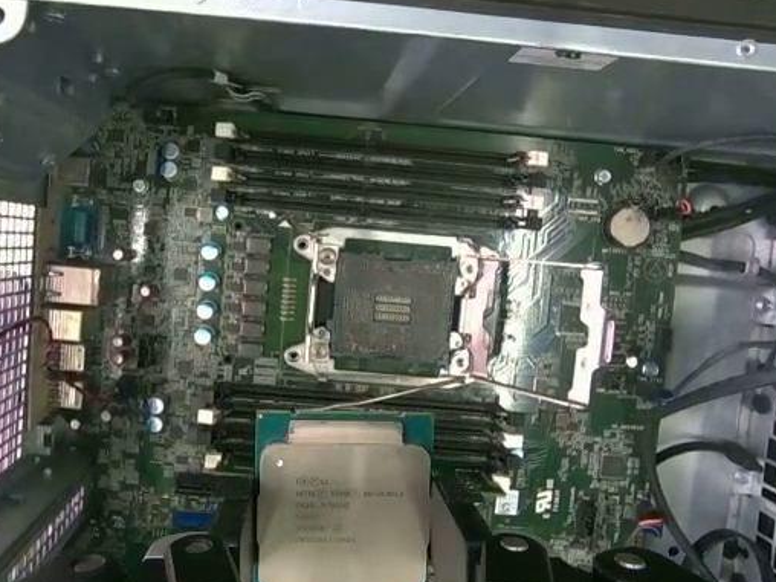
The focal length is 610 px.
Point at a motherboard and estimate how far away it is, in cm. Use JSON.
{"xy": [249, 263], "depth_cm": 30.0}
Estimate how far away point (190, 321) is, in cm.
30.5
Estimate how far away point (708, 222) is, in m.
0.316
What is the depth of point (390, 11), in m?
0.151
